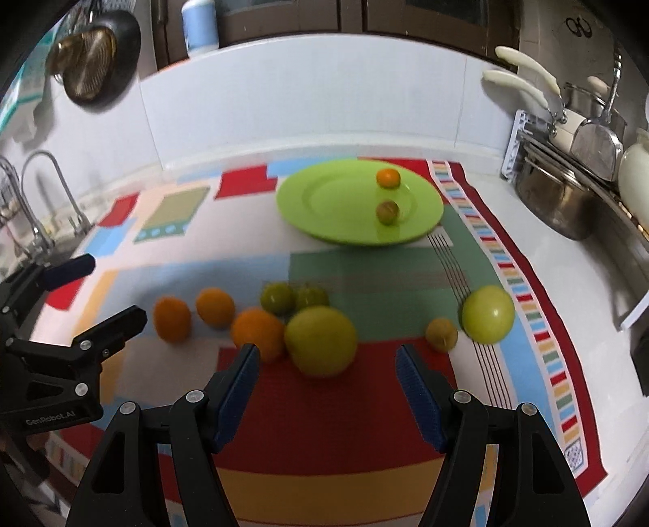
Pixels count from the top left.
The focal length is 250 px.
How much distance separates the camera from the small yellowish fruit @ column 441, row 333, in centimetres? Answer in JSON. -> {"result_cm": 17.1}
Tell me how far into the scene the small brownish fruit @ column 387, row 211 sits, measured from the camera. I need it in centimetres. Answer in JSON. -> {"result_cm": 27.4}
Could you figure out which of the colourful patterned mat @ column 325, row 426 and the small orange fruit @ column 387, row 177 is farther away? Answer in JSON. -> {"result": "small orange fruit"}
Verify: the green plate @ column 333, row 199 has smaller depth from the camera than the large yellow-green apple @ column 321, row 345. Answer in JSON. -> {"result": false}
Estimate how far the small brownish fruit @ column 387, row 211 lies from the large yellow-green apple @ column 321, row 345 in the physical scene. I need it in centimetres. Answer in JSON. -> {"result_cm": 18.7}
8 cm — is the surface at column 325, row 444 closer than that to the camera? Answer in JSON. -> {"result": false}
